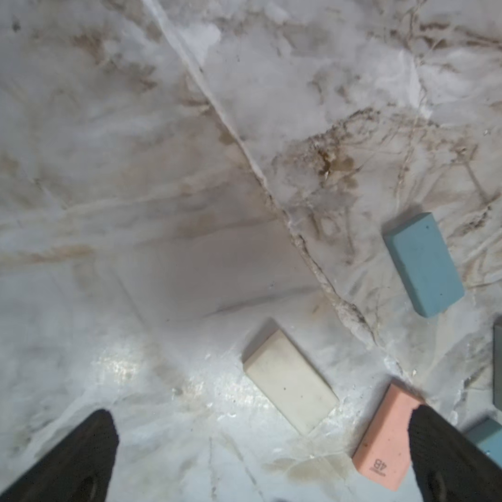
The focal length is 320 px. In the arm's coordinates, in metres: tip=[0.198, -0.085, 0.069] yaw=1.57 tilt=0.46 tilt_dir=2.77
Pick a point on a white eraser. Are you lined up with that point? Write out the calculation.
White eraser: pixel (290, 375)
Where the gripper would land: (240, 347)
Gap right in the image ≈ 0.025 m
Gap up in the image ≈ -0.015 m
Image right, in the arm's axes = (cos(yaw), sin(yaw)) = (cos(1.57), sin(1.57)) = (0.001, 1.000)
Image up, in the arm's axes = (-sin(yaw), cos(yaw)) = (-1.000, 0.001)
Move = gap right × image right + gap up × image up = 0.025 × (0.001, 1.000) + (-0.015) × (-1.000, 0.001) = (0.015, 0.025) m
Target = tip + move = (0.198, -0.085) + (0.015, 0.025) = (0.213, -0.060) m
Distance to move = √(0.015² + 0.025²) = 0.029 m
Lined up (within 0.02 m)? 0.029 ≥ 0.02, so no
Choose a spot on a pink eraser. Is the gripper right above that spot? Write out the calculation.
Pink eraser: pixel (383, 439)
Where the gripper would land: (240, 347)
Gap right in the image ≈ 0.070 m
Gap up in the image ≈ -0.045 m
Image right, in the arm's axes = (cos(yaw), sin(yaw)) = (cos(1.57), sin(1.57)) = (0.001, 1.000)
Image up, in the arm's axes = (-sin(yaw), cos(yaw)) = (-1.000, 0.001)
Move = gap right × image right + gap up × image up = 0.070 × (0.001, 1.000) + (-0.045) × (-1.000, 0.001) = (0.045, 0.070) m
Target = tip + move = (0.198, -0.085) + (0.045, 0.070) = (0.243, -0.015) m
Distance to move = √(0.045² + 0.070²) = 0.083 m
Lined up (within 0.02 m)? 0.083 ≥ 0.02, so no
